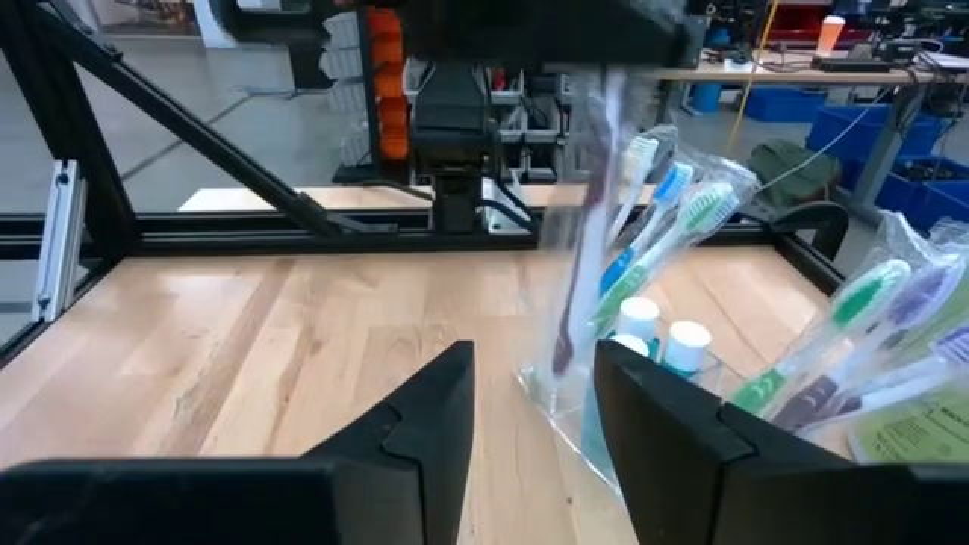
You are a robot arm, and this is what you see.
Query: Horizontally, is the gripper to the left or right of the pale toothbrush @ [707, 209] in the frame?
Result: Left
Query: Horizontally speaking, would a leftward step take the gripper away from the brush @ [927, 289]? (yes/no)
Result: Yes
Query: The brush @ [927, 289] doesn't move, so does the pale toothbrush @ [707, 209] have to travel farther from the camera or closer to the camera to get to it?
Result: Closer
